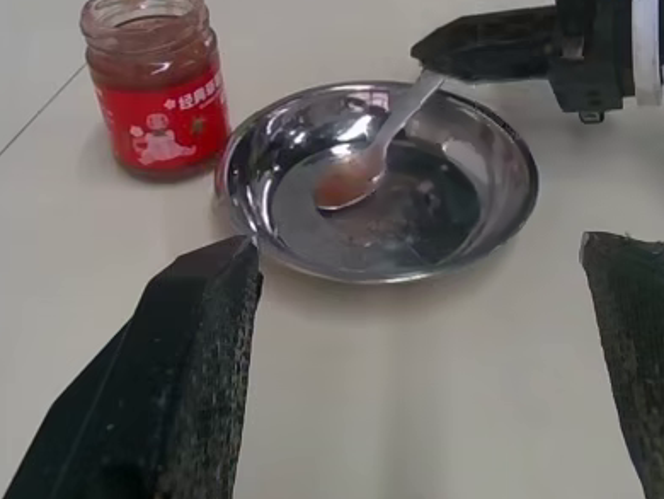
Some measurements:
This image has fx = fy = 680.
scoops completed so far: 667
Prompt: I need the depth offset of the spoon at [375, 142] relative to the spot at [327, 395], please. [inches] Just the number.
Response: 3.5

Prompt: Please tell me the depth of the spot at [412, 462] as seen from the camera. [inches] Just the number.
Response: 8.7

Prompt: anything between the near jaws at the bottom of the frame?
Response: no, nothing held

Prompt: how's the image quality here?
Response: It's a bit soft and grainy, but the main objects are still easy to make out.

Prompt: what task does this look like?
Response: Looks like a robot arm is spooning a reddish, jam-like paste into a metal dish.

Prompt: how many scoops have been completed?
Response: 667 scoops

